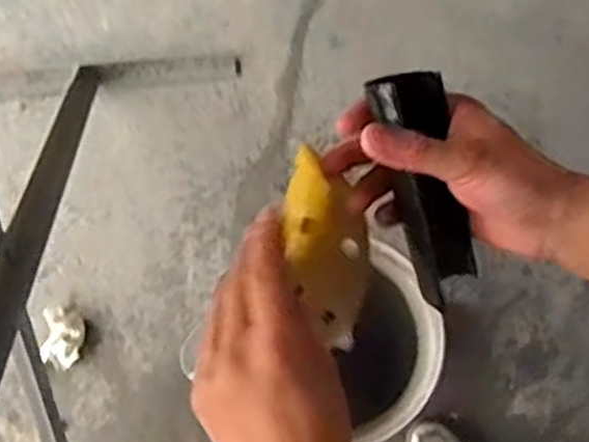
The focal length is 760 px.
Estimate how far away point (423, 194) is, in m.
0.426
